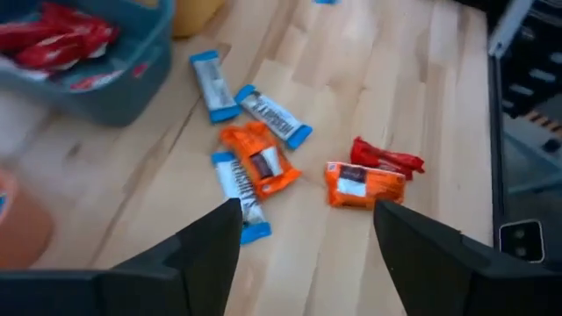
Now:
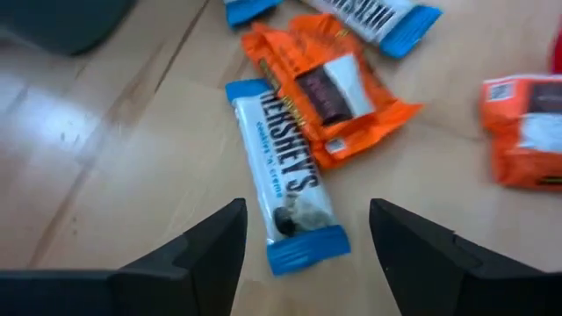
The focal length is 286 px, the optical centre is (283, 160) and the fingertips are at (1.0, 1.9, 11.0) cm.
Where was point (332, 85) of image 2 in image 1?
[265, 161]
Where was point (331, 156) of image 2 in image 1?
[264, 192]
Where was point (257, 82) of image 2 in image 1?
[229, 154]
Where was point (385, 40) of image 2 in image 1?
[288, 139]
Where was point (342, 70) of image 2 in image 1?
[270, 154]
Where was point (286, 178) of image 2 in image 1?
[244, 202]
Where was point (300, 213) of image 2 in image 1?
[250, 217]
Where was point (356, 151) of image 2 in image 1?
[275, 190]
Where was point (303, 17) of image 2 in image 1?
[251, 123]
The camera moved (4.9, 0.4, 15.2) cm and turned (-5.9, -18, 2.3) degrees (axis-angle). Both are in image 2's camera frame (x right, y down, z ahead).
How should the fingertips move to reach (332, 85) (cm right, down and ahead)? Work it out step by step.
Match in image 1: (265, 161)
Lens distortion: small
Corrected for the turn = (265, 161) rotated by (5.9, 18, -2.3) degrees = (356, 130)
Shift in y = 130 - 85 = 45 px
Pixels from centre = 130 - 160 = -30 px
Depth = (focal length · move down - pixels from centre · move ahead) / shift = (286 · 0.4 - (-30) · 15.2) / 45 = (114.4 - (-456)) / 45 = 570.4 / 45 = 12.7 cm
Right of the camera = (x - centre x) · depth / focal length = (332 - 283) · 12.7 / 286 = 2.2 cm
Down from the camera = (y - centre y) · depth / focal length = (85 - 160) · 12.7 / 286 = -3.3 cm
From the fingertips = (right, down, depth) - fingertips = (2.2, -3.3, 12.7) - (1.0, 1.9, 11.0) = (1.2, -5.2, 1.7) cm
Between the fingers? no
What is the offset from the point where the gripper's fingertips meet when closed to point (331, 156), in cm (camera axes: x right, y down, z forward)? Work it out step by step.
Match in image 1: (264, 192)
Lens distortion: small
Corrected for the turn = (264, 192) rotated by (5.9, 18, -2.3) degrees = (356, 162)
Shift in x = 356 - 331 = 25 px
Pixels from centre = 356 - 283 = 73 px
Depth = (focal length · move right - pixels from centre · move ahead) / shift = (286 · 4.9 - 73 · 15.2) / 25 = (1401.4 - 1109.6) / 25 = 291.8 / 25 = 11.7 cm
Right of the camera = (x - centre x) · depth / focal length = (331 - 283) · 11.7 / 286 = 2.0 cm
Down from the camera = (y - centre y) · depth / focal length = (156 - 160) · 11.7 / 286 = -0.2 cm
From the fingertips = (right, down, depth) - fingertips = (2.0, -0.2, 11.7) - (1.0, 1.9, 11.0) = (1.0, -2.1, 0.7) cm
Between the fingers? maybe
